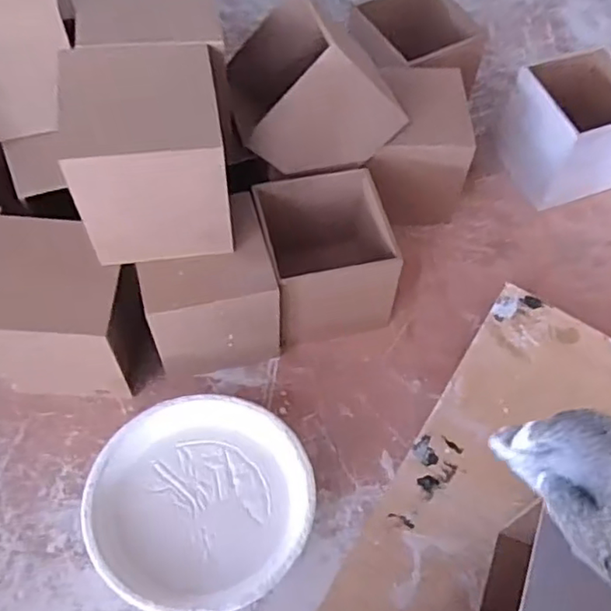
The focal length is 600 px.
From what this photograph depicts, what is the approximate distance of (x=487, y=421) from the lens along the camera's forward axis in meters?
0.55

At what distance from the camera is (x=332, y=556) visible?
486mm

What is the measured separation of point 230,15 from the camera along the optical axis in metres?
0.87

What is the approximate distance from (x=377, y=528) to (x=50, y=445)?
0.30 metres

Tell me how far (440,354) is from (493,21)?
55.7cm

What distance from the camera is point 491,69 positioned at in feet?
2.74

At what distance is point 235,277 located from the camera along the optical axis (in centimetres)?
51.3

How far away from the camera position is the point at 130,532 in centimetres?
46.1

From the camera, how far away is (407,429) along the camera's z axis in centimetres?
55.3

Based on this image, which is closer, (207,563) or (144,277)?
(207,563)

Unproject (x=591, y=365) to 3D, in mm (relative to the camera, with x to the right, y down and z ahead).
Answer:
(283, 61, 580)

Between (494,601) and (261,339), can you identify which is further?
(261,339)

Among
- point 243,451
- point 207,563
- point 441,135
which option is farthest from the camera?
point 441,135

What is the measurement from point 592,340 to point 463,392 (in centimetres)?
14.8

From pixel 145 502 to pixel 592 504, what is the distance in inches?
13.01

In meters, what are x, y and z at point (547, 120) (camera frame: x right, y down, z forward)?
(0.252, -0.188, 0.647)

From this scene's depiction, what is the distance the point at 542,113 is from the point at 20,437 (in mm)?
603

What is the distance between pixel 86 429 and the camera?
54.8 cm

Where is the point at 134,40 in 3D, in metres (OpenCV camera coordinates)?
(-0.131, -0.200, 0.503)

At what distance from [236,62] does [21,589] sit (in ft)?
1.68

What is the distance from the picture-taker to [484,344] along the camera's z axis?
1.951 ft

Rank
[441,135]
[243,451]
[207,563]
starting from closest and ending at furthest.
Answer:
[207,563] → [243,451] → [441,135]

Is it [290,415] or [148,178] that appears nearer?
[148,178]
